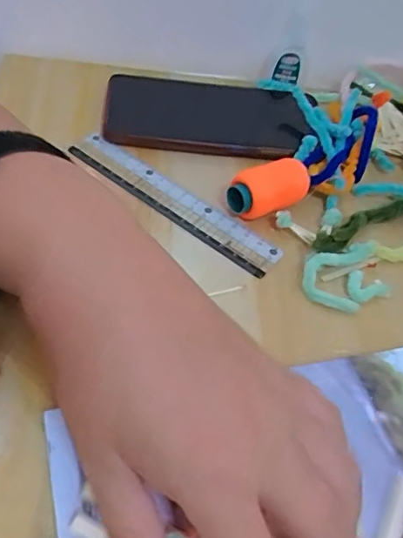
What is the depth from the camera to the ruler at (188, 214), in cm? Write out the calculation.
Edges: (83, 139), (271, 264)
Actual span parallel to the image plane: about 14.8 cm
Span in pixels = sqrt((271 - 83)^2 + (264 - 139)^2) = 226 px
Focal length: about 510 px
Depth = focal length * actual span / span in pixels = 510 * 14.8 / 226 = 33.4 cm
